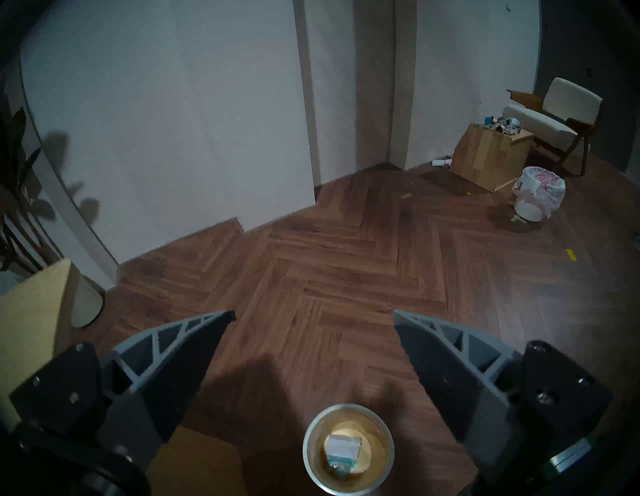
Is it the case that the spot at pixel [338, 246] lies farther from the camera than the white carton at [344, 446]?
Yes
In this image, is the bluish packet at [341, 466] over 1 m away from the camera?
No
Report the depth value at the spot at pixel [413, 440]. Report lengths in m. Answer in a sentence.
The range from the camera to the spot at pixel [413, 440] is 0.63 m.
